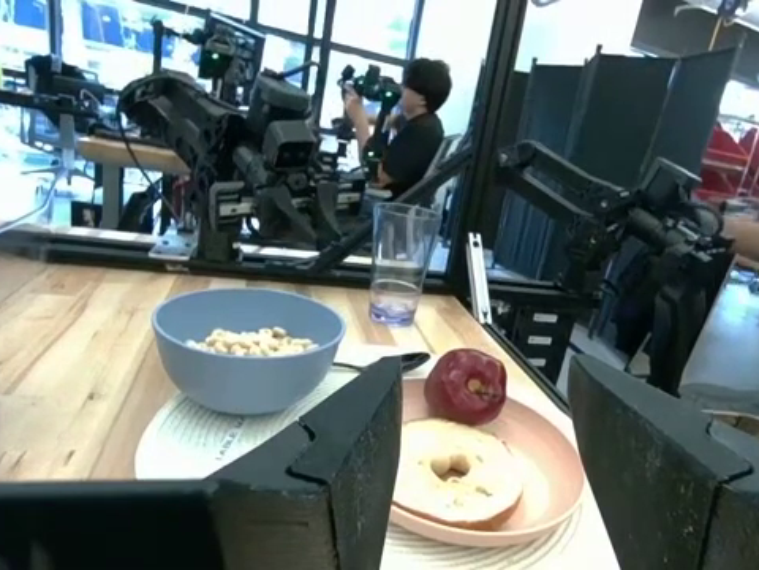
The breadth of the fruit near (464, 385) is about 6.4 cm.
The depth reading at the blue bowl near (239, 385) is 37.3 cm.
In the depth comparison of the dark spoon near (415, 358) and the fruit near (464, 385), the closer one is the fruit.
